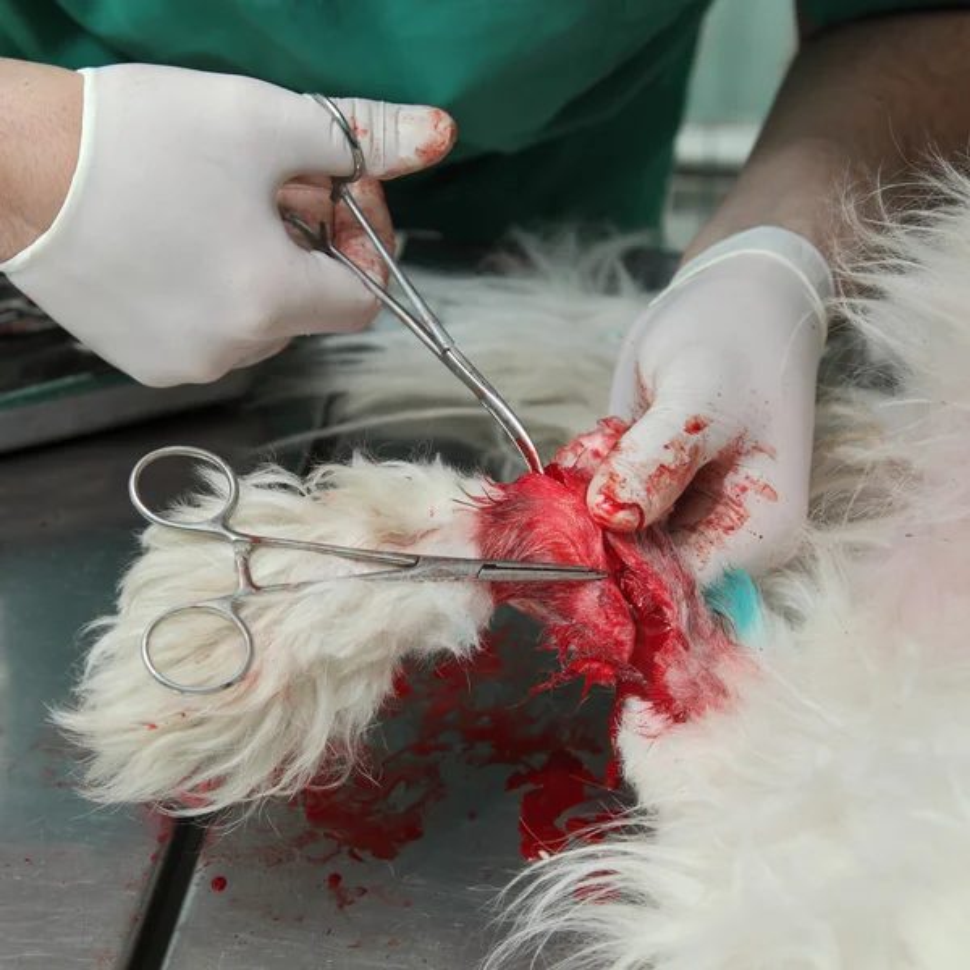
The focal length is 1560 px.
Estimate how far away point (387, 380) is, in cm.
71.5
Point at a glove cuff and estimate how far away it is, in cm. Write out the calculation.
Pixel: (778, 251)
Edge pixels: (705, 249), (833, 277)
Size in the image = √((833 - 705)² + (277 - 249)²) = 131 px
Physical size ≈ 5.3 cm
Distance = focal length × physical size / size in the image = 1560 × 5.3 / 131 = 63.1 cm
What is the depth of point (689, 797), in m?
0.499
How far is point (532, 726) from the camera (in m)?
0.569
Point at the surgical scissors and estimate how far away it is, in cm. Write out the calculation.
Pixel: (358, 555)
Edge pixels: (134, 506), (600, 577)
Size in the image = √((600 - 134)² + (577 - 506)²) = 471 px
Physical size ≈ 15.5 cm
Distance = focal length × physical size / size in the image = 1560 × 15.5 / 471 = 51.3 cm
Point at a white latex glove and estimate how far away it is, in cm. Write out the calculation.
Pixel: (721, 406)
Edge pixels: (686, 558), (763, 228)
Size in the image = √((763 - 686)² + (558 - 228)²) = 339 px
Physical size ≈ 12.4 cm
Distance = focal length × physical size / size in the image = 1560 × 12.4 / 339 = 57.1 cm
